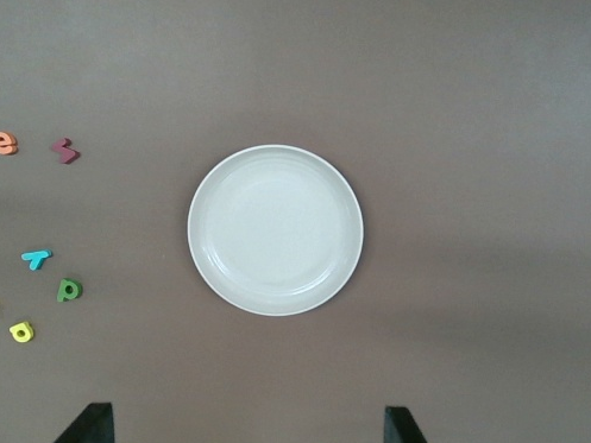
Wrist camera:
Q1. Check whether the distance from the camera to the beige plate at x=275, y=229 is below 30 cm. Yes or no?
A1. no

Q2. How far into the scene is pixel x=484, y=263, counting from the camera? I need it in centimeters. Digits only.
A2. 53.9

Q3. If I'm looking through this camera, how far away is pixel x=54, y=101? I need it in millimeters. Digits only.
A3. 526

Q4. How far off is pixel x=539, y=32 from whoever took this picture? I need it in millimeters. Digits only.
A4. 491

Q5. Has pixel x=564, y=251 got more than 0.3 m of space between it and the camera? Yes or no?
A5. yes

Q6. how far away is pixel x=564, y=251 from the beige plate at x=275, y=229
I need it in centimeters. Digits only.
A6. 33.4

